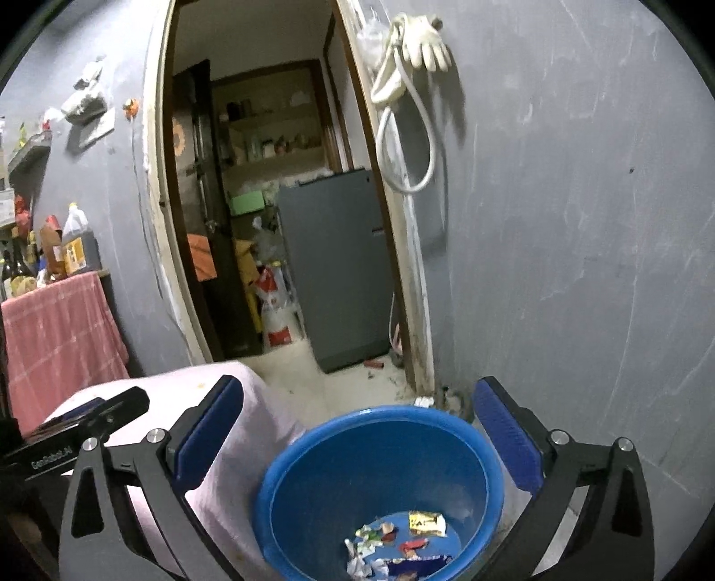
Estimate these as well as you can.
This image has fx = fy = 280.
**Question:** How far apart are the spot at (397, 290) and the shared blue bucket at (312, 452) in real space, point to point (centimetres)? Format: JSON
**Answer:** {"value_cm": 67.4}

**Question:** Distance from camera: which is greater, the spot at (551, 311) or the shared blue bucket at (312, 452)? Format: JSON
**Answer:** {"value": "spot at (551, 311)"}

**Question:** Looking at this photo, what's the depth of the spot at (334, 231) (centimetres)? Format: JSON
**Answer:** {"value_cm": 110.6}

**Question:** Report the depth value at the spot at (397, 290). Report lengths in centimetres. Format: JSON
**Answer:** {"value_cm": 92.4}

